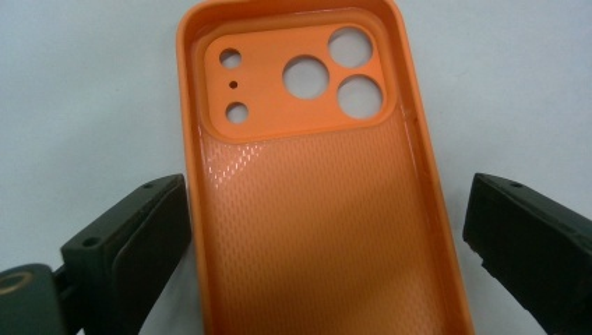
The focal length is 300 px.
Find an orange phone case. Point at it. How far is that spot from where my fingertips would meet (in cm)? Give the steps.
Where the fingertips would meet: pixel (322, 187), depth ≈ 11.4 cm
Orange phone case: pixel (314, 210), depth ≈ 9.8 cm
Forward = object depth - fingertip depth = 9.8 - 11.4 = -1.6 cm
Right of the fingertips ≈ -0.4 cm
Down from the fingertips ≈ 0.6 cm
Total distance = √(forward² + right² + down²) = √((-1.6)² + (-0.4)² + 0.6²) = 1.8 cm
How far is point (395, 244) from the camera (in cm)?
10.2
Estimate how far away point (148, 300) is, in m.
0.068
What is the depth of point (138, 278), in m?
0.064
